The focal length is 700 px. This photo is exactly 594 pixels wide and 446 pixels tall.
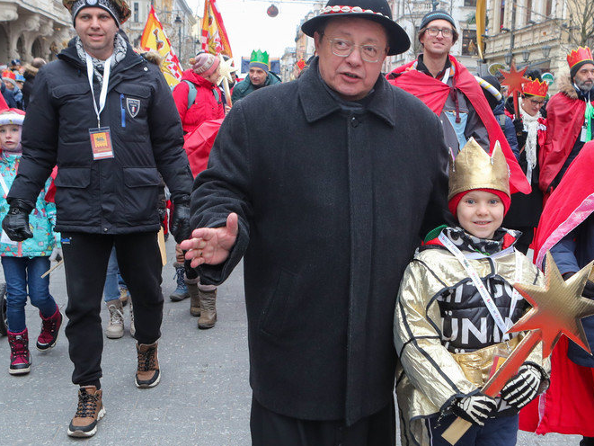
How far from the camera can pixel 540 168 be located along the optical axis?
22.8 ft

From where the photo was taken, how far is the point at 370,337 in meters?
2.31

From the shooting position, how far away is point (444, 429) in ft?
8.19

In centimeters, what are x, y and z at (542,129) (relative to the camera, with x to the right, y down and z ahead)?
(264, -100, 731)

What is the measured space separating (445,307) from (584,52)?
17.6 ft

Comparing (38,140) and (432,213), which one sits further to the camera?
(38,140)

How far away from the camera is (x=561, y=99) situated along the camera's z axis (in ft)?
21.8

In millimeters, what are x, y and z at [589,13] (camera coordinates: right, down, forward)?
(9188, -6565, 21205)

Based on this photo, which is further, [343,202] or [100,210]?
[100,210]

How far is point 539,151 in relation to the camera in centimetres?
716

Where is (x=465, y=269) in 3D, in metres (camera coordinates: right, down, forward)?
(0.59, 0.16, 2.39)

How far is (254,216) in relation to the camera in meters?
2.35

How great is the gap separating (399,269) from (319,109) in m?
0.61

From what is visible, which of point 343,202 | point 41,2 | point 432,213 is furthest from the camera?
point 41,2

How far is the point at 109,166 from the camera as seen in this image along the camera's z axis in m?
4.02

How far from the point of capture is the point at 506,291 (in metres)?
2.41

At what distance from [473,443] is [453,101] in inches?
120

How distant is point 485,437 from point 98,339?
2.41 meters

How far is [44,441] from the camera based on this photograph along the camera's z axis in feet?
12.7

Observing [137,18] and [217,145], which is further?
[137,18]

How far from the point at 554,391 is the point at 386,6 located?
1936 mm

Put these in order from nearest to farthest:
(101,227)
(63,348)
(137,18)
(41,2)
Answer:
(101,227) → (63,348) → (41,2) → (137,18)

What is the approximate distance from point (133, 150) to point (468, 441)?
252 cm
